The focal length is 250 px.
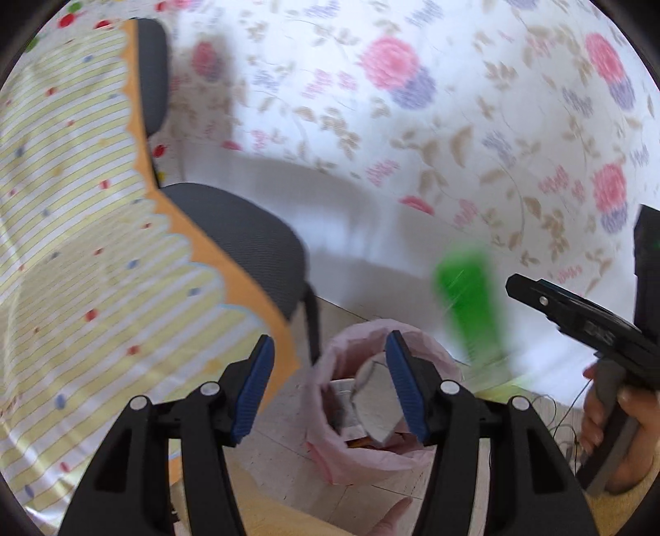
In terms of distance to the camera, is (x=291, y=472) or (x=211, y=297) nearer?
(x=211, y=297)

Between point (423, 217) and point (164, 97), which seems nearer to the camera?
point (164, 97)

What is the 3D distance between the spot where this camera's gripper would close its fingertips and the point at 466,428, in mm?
86

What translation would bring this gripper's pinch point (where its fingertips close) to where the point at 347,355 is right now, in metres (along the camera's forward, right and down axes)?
(0.315, 0.034, 0.105)

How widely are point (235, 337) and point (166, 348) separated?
0.061m

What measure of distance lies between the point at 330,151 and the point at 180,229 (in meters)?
0.361

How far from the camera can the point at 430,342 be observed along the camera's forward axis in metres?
0.436

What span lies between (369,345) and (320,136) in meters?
0.438

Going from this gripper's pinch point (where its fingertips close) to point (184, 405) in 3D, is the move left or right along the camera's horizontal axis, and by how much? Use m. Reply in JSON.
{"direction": "left", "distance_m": 0.045}

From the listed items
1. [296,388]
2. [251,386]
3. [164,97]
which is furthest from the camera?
[296,388]

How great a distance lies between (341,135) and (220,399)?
51.6 cm

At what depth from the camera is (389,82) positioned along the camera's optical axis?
350 mm

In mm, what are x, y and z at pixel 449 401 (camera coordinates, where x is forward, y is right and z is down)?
(66, 37, 38)

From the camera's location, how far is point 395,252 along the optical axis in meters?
0.588

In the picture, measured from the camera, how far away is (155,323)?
183 mm

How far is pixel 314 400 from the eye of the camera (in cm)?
34.5

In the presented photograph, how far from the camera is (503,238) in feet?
1.430

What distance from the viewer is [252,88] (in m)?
0.451

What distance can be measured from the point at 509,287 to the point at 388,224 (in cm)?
42.0

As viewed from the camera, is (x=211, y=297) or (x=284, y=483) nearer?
(x=211, y=297)

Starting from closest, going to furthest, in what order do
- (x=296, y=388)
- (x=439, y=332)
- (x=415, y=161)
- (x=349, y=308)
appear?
1. (x=415, y=161)
2. (x=296, y=388)
3. (x=439, y=332)
4. (x=349, y=308)

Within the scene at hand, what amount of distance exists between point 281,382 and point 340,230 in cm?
45.7

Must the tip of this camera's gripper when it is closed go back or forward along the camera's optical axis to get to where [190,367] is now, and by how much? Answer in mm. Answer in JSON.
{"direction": "forward", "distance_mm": 37}

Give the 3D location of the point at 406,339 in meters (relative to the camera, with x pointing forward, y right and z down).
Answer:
(0.462, 0.147, 0.116)

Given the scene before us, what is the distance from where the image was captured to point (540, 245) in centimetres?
39.7

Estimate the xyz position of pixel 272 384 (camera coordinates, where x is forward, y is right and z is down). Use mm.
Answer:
(215, -52, 97)

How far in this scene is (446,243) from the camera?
0.512 metres
